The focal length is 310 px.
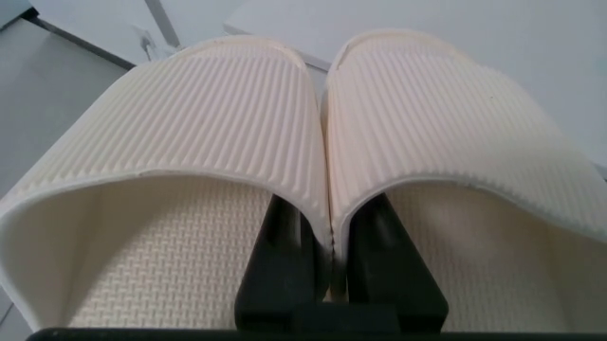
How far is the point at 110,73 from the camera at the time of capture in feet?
3.030

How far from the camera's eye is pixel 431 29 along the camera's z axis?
12.54 inches

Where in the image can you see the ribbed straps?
(218, 123)
